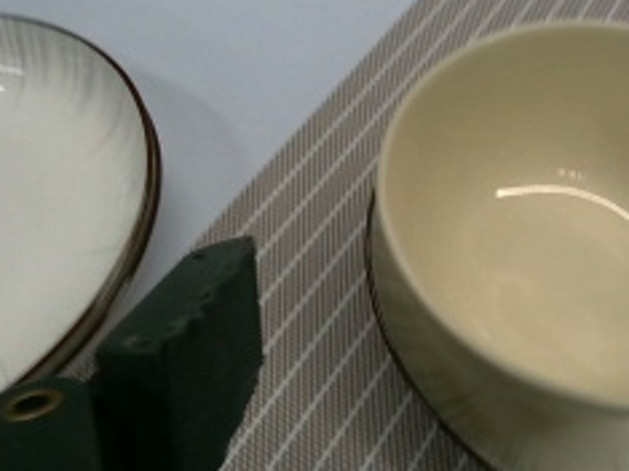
### Now find how far the striped mat near 373,453 is from the cream bowl near 600,202. Measure in mm.
120

### Determine the distance from the surface at 496,86 to the surface at 266,9. Measure in mm.
160

### The cream bowl near 600,202 — depth? Measure in mm.
201

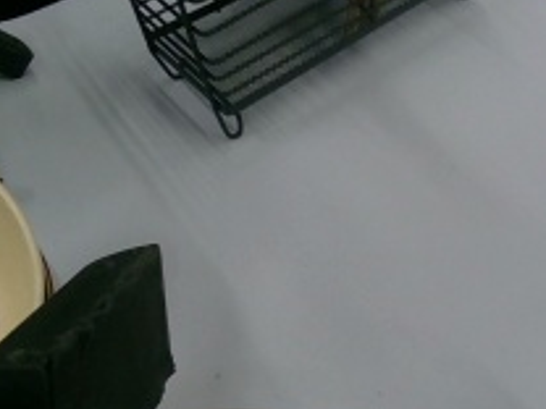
### Now find how far the surface at 405,326 is from the surface at 500,106. Measure in mm.
149

### Determine the distance from the surface at 258,35 to the basket near 308,9. Measure in mm.
43

### The surface at 421,119 — depth? Measure in mm.
315

